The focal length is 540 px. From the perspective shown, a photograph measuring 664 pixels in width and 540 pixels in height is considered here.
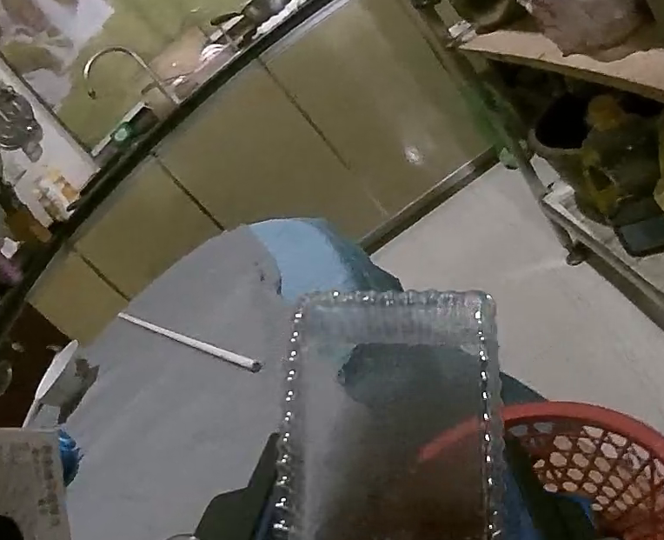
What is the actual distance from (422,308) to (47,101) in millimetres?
2366

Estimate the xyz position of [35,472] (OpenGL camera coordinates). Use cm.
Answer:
(-11.7, -7.5, -17.3)

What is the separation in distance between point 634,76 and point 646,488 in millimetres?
369

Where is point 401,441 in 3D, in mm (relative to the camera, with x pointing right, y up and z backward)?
(13, -33, -98)

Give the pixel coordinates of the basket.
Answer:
(607, 477)

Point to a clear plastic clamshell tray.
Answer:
(394, 460)

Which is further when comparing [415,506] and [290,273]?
[290,273]

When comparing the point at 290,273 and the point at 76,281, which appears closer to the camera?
the point at 290,273

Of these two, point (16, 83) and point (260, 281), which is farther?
point (16, 83)

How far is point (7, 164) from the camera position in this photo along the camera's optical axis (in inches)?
78.98

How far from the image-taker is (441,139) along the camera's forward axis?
64.15 inches

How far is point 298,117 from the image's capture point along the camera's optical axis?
5.088 feet

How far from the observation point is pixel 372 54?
1485mm

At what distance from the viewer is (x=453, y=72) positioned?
1.52 meters

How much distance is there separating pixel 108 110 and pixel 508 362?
184.9 cm

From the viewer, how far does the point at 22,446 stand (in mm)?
173

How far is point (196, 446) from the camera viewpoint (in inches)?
17.03

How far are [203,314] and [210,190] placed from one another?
41.58 inches

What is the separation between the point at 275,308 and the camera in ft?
1.63
